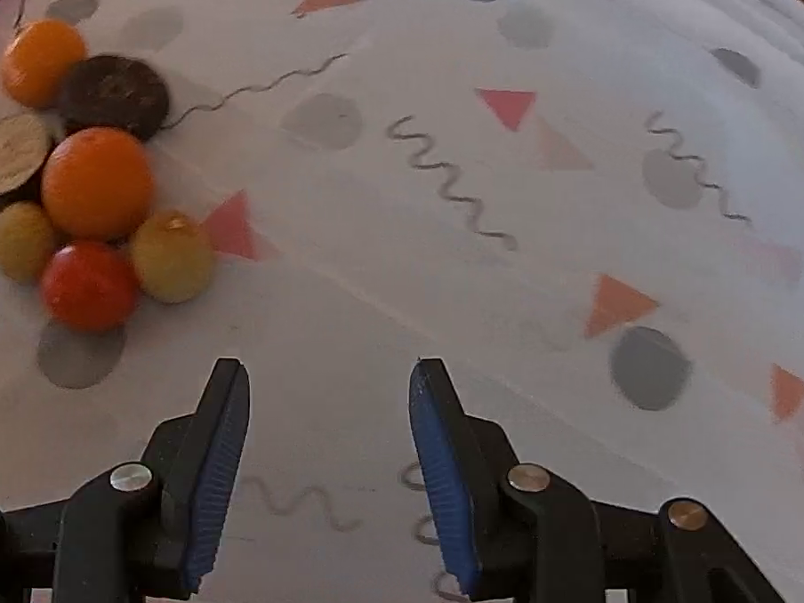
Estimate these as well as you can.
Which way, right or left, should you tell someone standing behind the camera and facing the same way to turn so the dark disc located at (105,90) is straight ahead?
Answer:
left
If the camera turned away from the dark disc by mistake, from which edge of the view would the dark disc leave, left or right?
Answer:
left
